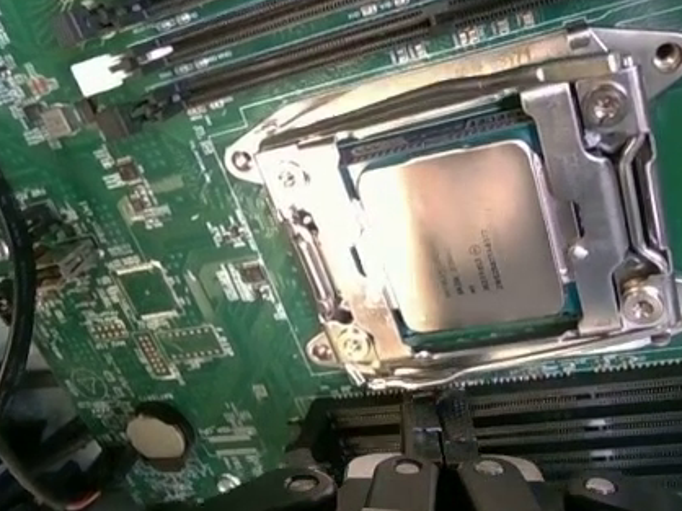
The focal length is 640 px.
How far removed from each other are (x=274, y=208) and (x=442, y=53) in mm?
56

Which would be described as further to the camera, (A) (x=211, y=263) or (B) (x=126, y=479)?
(B) (x=126, y=479)

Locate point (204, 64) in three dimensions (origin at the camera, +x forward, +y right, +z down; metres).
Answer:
(0.143, -0.030, -0.042)

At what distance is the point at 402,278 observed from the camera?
14.8cm

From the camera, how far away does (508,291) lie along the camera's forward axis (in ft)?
0.463

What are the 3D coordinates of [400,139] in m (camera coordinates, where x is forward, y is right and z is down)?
(0.135, 0.013, -0.025)

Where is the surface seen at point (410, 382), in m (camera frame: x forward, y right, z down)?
(0.167, 0.018, 0.033)

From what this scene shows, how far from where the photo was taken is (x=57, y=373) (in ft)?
0.703

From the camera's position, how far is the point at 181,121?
0.154 meters

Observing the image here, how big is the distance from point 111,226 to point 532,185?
0.112 m

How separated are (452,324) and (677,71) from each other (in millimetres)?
72

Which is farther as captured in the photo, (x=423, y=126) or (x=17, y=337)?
(x=17, y=337)

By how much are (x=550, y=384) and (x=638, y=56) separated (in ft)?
0.267

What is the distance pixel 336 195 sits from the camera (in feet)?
0.469

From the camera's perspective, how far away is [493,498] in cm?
9.9

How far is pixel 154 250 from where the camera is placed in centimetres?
17.6

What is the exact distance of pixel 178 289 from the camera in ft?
0.592

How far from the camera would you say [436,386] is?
16.7 cm

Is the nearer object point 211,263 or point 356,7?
point 356,7

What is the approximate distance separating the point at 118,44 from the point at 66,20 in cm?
1.9

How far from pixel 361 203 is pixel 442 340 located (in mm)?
42

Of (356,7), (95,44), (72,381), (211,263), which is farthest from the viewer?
(72,381)

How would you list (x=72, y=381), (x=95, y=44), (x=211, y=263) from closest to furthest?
(x=95, y=44) < (x=211, y=263) < (x=72, y=381)
